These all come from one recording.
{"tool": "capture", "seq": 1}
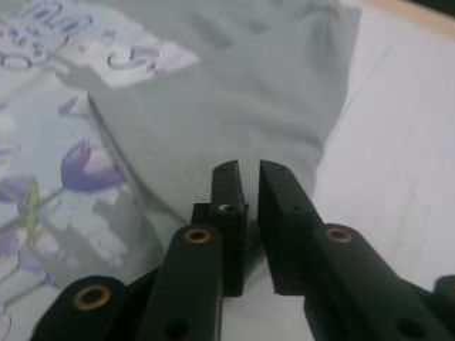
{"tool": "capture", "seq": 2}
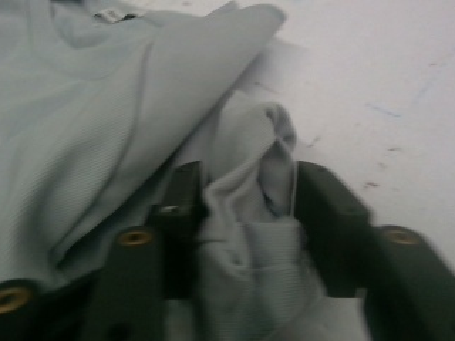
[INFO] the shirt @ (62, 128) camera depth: 112 millimeters
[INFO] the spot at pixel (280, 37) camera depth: 164 millimeters
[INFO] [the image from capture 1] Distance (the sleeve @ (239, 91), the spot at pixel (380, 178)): 94 millimeters
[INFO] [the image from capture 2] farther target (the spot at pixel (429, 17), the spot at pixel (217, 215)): the spot at pixel (429, 17)
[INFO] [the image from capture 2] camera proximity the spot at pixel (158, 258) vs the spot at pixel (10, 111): the spot at pixel (158, 258)
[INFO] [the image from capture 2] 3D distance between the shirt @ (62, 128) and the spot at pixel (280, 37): 117 millimeters
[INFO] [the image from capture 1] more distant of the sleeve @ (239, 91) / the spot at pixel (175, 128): the sleeve @ (239, 91)
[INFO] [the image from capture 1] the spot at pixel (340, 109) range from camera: 191 millimeters
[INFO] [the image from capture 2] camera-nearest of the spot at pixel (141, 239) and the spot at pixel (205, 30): the spot at pixel (141, 239)
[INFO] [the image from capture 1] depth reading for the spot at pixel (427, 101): 208 millimeters
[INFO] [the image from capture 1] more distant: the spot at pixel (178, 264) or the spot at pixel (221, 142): the spot at pixel (221, 142)
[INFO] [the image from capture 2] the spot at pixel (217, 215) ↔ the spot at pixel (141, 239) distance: 25 millimeters
